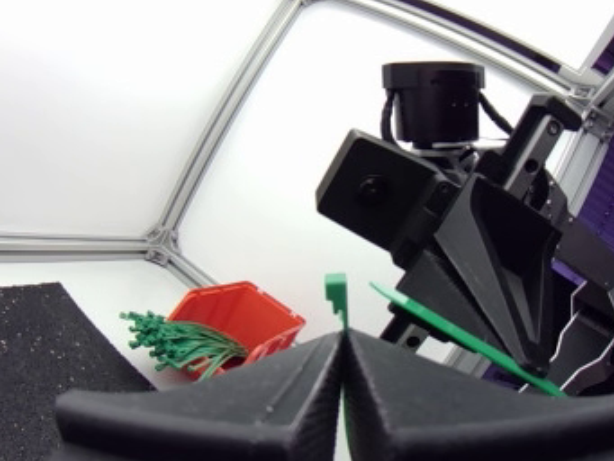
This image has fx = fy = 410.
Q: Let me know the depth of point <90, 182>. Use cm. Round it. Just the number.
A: 72
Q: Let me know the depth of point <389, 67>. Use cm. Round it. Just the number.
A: 23
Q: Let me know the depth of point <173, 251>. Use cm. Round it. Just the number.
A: 95
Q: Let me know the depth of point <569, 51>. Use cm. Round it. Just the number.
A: 57
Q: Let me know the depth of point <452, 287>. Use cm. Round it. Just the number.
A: 14
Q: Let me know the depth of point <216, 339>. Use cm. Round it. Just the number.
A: 64
